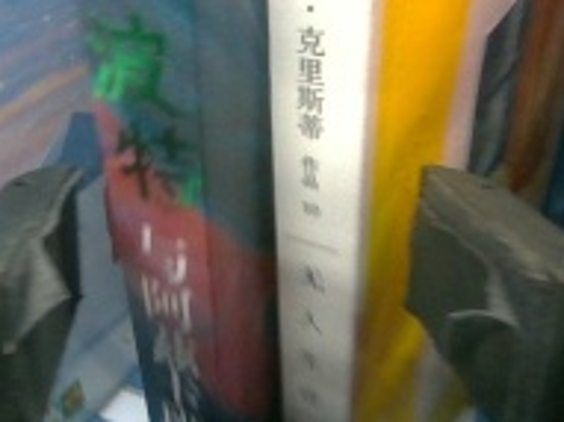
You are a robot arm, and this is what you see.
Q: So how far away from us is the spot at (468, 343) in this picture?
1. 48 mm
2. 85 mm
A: 2. 85 mm
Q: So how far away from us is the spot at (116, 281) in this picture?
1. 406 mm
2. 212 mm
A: 2. 212 mm
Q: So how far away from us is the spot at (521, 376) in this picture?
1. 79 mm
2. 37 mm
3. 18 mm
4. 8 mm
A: 1. 79 mm
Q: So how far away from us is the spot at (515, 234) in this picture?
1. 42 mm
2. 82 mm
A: 2. 82 mm
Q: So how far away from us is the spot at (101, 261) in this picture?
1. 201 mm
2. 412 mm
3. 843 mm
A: 1. 201 mm
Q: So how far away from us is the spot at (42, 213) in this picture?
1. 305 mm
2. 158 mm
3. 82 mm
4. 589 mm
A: 3. 82 mm
